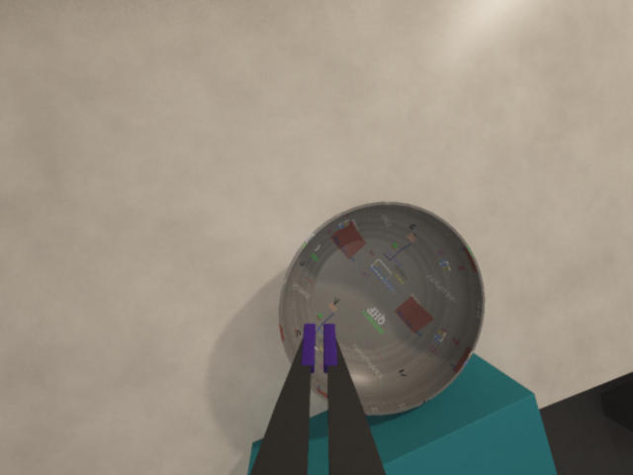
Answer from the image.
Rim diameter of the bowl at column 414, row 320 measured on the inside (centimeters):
16.8 cm
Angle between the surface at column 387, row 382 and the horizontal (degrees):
54°
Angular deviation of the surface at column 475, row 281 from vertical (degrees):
6°
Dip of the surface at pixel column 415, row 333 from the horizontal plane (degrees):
32°
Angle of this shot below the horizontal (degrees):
83°
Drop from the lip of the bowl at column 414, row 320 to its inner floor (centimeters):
4.2 cm
